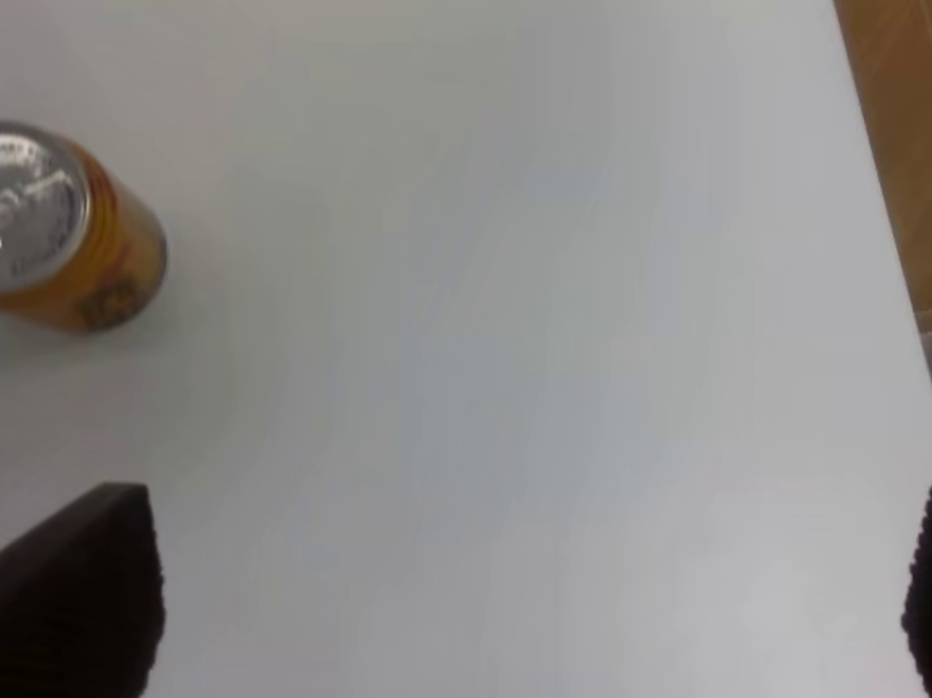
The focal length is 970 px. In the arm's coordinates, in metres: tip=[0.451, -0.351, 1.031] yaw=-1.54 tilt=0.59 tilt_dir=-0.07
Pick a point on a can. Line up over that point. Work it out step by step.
Can: at (84, 253)
Going straight down, the gripper lands at: (475, 528)
Error right in the image ≈ -0.135 m
Error up in the image ≈ 0.094 m
Image right, in the arm's axes = (cos(yaw), sin(yaw)) = (cos(-1.54), sin(-1.54)) = (0.031, -1.000)
Image up, in the arm's axes = (-sin(yaw), cos(yaw)) = (1.000, 0.031)
Move = error right × image right + error up × image up = -0.135 × (0.031, -1.000) + 0.094 × (1.000, 0.031) = (0.090, 0.138) m
New position = tip + move = (0.451, -0.351) + (0.090, 0.138) = (0.541, -0.213) m
Length of the move = √(0.090² + 0.138²) = 0.165 m
Lined up already (within 0.02 m)? 0.165 ≥ 0.02, so no
